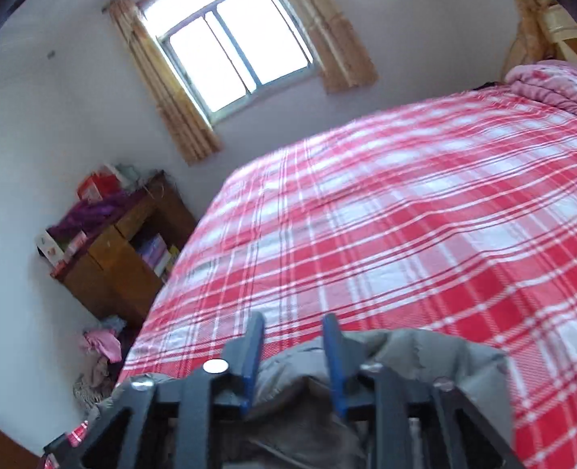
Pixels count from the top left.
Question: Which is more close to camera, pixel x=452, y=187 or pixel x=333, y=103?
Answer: I'd say pixel x=452, y=187.

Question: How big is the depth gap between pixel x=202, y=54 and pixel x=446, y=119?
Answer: About 84.4 cm.

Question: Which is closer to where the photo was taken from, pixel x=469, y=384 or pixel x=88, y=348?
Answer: Pixel x=469, y=384 is in front.

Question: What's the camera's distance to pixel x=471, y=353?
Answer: It's 13.3 cm away.

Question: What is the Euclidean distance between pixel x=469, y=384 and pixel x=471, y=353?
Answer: It's about 2.5 cm.

